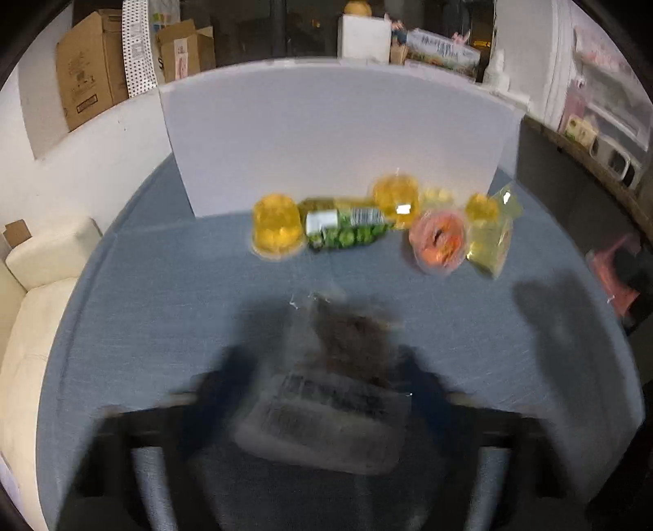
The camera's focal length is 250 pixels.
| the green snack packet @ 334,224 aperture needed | 3.5 cm |
